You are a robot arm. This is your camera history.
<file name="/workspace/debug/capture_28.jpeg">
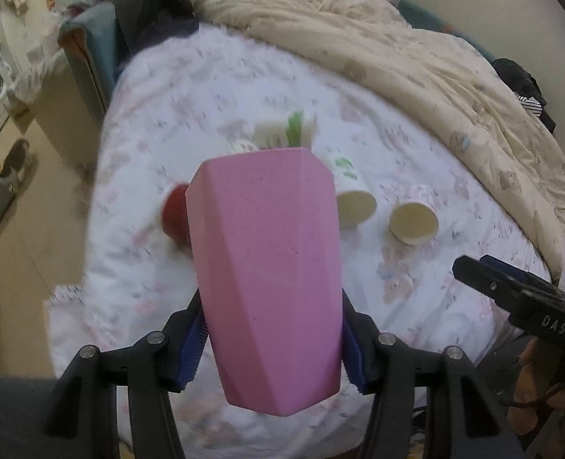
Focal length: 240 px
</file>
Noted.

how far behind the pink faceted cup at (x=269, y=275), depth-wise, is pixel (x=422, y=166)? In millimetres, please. approximately 318mm
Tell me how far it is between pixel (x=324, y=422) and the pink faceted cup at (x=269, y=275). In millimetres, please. approximately 219mm
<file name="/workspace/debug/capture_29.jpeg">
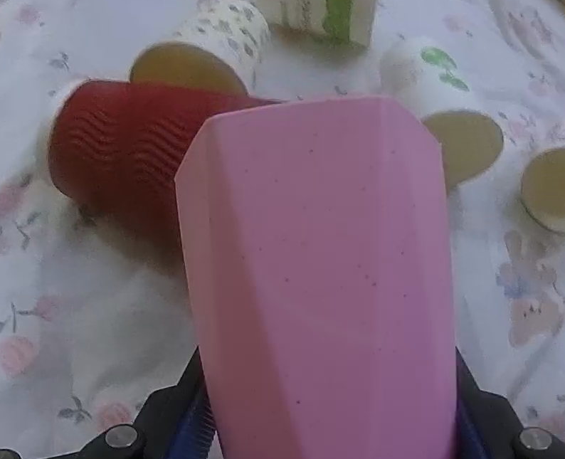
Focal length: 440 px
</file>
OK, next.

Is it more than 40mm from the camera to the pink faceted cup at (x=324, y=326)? yes
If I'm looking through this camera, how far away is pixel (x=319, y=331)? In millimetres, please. approximately 75mm
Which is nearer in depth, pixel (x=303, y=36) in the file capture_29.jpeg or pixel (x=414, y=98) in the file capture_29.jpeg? pixel (x=414, y=98) in the file capture_29.jpeg
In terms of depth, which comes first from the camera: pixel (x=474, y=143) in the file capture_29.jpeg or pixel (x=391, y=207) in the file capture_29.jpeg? pixel (x=391, y=207) in the file capture_29.jpeg
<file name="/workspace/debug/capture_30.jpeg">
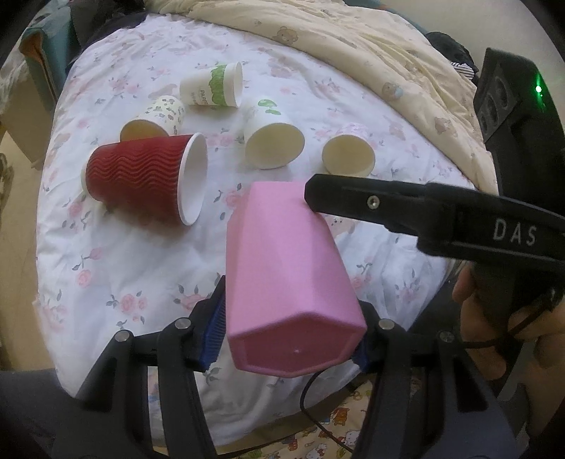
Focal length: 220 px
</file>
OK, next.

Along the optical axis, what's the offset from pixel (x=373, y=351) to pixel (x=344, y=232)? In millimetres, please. approximately 185mm
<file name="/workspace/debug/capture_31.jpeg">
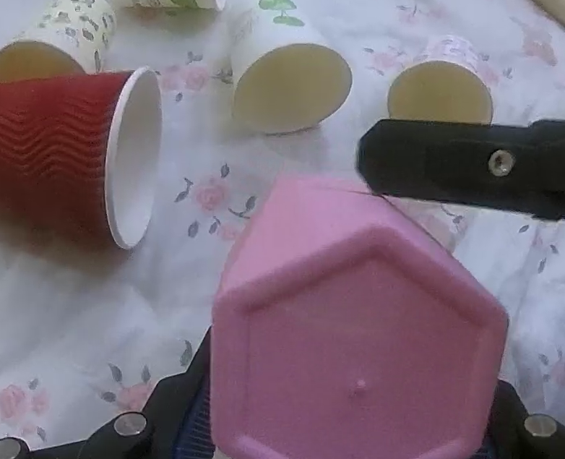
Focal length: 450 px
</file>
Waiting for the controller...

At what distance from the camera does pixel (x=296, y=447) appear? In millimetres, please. approximately 73mm
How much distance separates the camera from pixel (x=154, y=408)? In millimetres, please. approximately 88mm
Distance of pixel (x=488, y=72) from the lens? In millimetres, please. approximately 343mm
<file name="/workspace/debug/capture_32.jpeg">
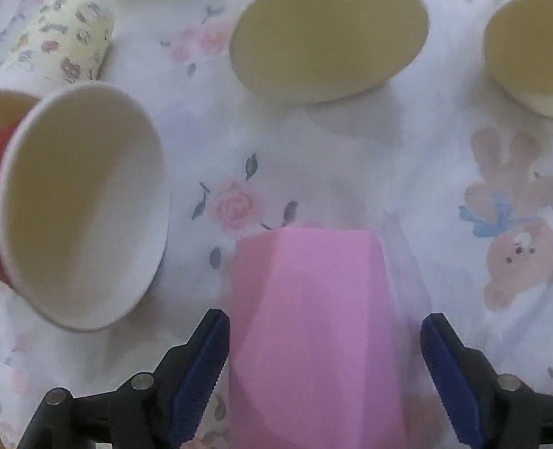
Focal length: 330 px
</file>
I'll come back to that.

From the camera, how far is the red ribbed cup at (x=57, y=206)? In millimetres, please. approximately 100mm
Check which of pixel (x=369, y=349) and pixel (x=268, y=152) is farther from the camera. pixel (x=268, y=152)
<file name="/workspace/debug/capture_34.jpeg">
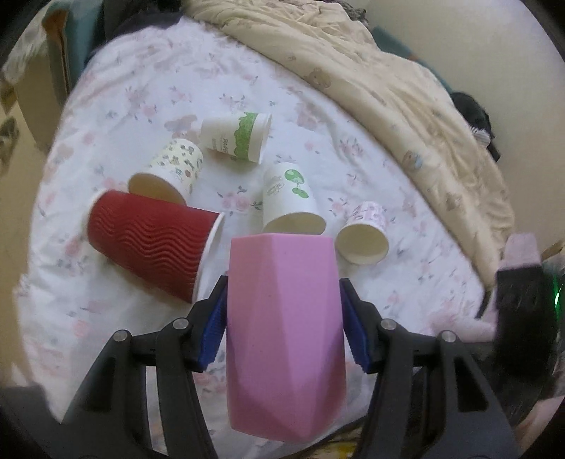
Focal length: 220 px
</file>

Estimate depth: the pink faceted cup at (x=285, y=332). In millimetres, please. approximately 75mm
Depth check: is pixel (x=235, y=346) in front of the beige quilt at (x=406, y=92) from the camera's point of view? yes
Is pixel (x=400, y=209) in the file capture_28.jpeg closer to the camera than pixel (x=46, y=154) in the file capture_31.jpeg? no
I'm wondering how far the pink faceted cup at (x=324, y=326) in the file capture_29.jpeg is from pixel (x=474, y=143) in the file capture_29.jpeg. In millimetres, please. approximately 201mm
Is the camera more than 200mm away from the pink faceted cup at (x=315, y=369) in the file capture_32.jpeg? no
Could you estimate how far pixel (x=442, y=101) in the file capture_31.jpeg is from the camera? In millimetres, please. approximately 268mm
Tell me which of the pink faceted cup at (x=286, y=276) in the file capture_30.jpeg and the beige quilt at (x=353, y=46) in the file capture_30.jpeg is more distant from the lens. the beige quilt
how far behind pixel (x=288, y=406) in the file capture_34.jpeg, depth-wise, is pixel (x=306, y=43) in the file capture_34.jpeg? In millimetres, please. approximately 345mm
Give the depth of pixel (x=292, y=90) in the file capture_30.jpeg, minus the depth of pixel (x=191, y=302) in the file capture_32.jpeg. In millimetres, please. 212mm
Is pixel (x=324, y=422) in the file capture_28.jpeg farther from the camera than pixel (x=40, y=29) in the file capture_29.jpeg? no
